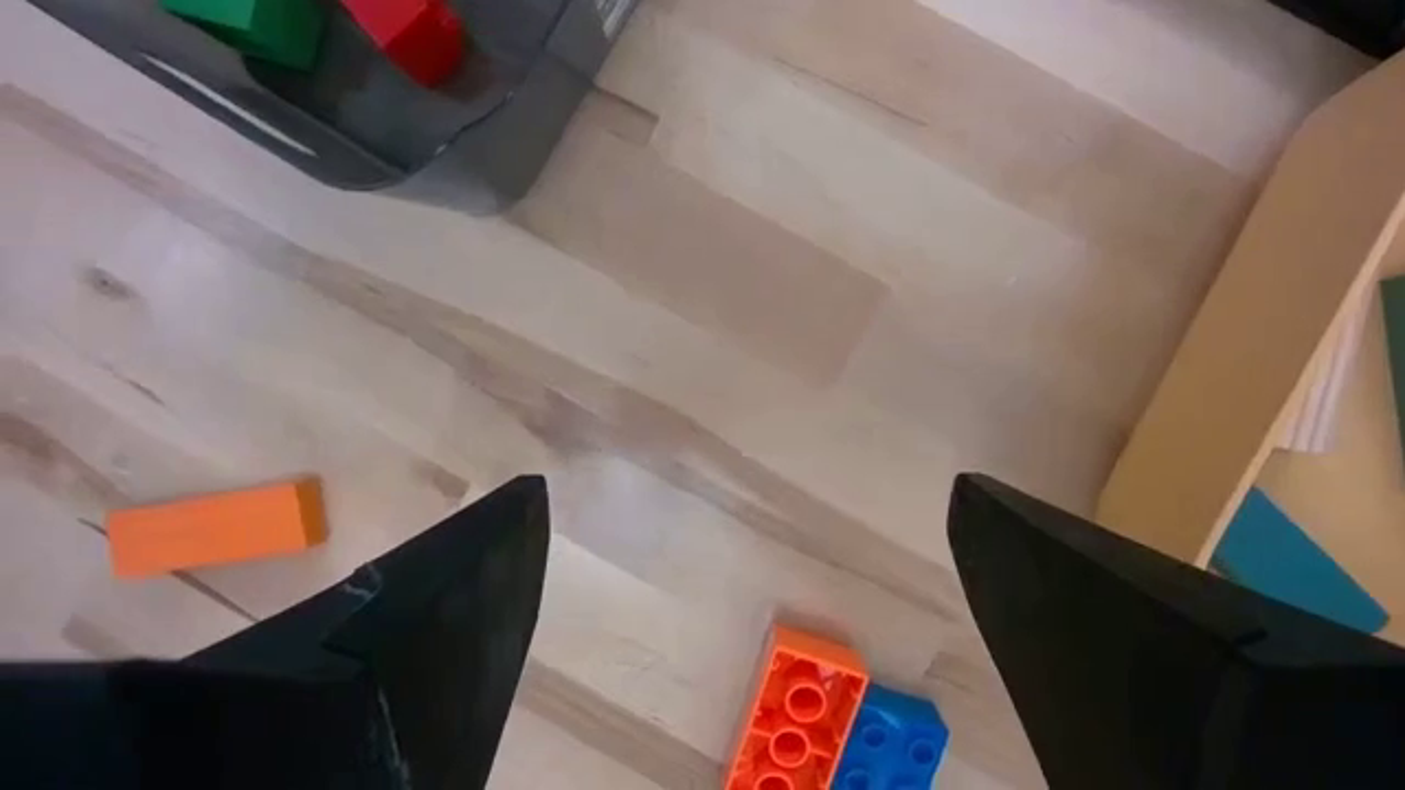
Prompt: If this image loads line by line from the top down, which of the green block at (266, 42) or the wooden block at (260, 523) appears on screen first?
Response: the green block

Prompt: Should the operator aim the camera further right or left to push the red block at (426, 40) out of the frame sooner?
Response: right

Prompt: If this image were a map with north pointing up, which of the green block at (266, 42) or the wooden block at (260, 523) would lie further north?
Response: the green block

